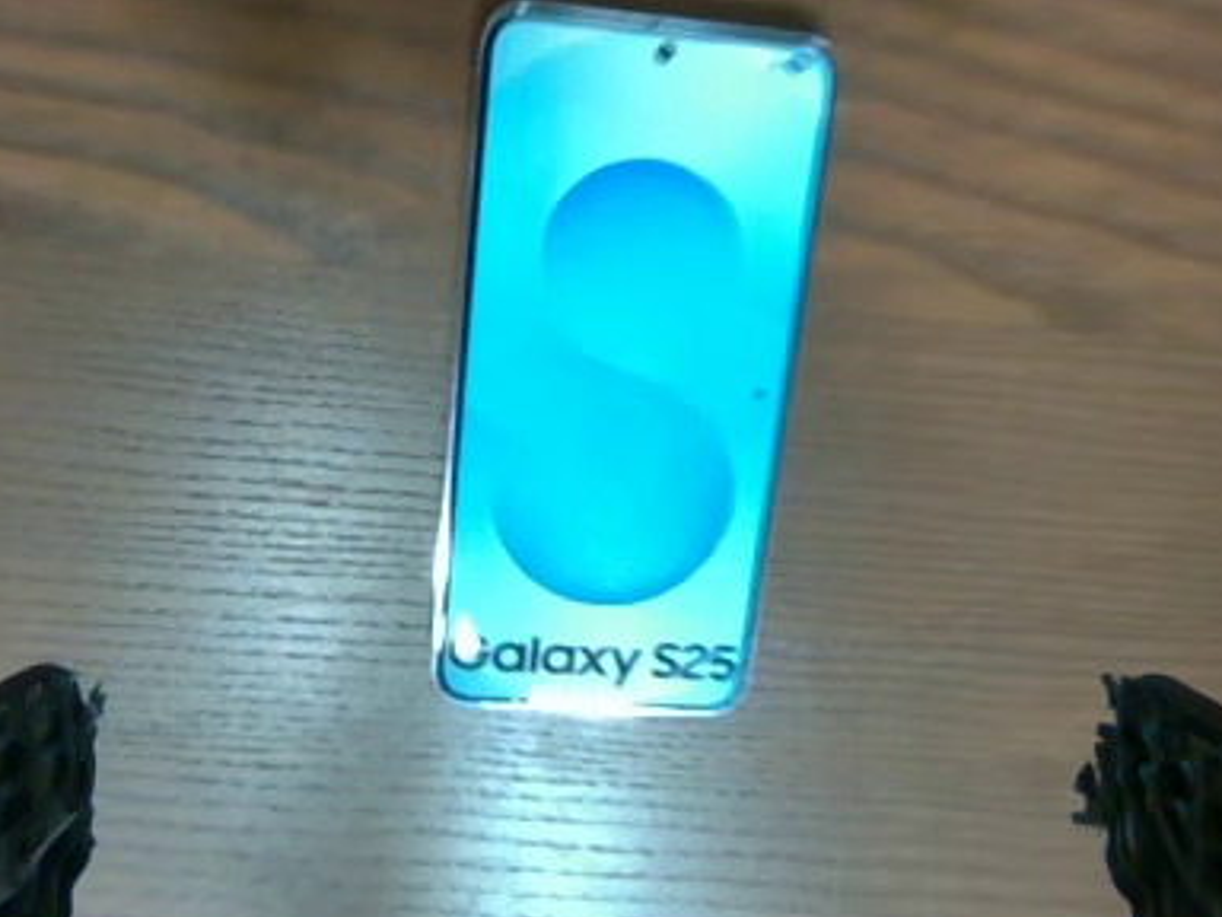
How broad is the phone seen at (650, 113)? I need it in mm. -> 68
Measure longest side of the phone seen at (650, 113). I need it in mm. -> 146
